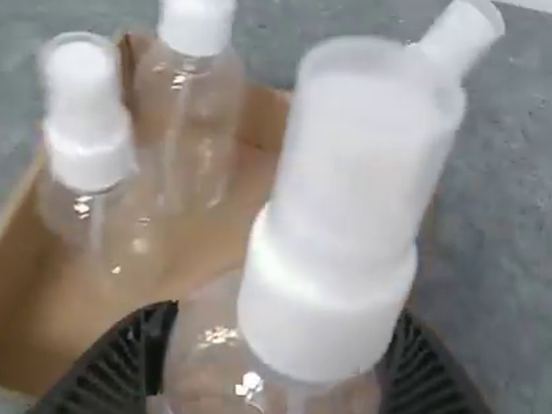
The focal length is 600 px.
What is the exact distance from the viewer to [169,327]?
123mm

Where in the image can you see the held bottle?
(325,281)

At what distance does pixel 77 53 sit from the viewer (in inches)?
7.66

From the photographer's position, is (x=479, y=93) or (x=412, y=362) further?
(x=479, y=93)

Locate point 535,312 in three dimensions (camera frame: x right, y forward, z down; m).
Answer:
(0.152, 0.346, 0.062)

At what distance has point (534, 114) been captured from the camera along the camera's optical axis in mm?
416

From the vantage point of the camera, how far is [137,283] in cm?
30.8

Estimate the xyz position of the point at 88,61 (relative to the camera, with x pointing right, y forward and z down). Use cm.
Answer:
(-6.0, 19.4, -4.6)

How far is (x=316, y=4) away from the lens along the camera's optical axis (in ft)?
1.498

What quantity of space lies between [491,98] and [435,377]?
35.6 centimetres

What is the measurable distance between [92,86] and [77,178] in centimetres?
4.3

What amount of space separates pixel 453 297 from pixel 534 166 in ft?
0.392

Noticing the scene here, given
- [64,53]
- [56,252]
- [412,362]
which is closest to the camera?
[412,362]

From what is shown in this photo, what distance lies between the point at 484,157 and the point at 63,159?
0.923 ft

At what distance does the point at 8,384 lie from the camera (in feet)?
0.922

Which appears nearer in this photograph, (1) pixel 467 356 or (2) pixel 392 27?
(1) pixel 467 356

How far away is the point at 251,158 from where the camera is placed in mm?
370

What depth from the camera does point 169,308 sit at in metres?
0.126
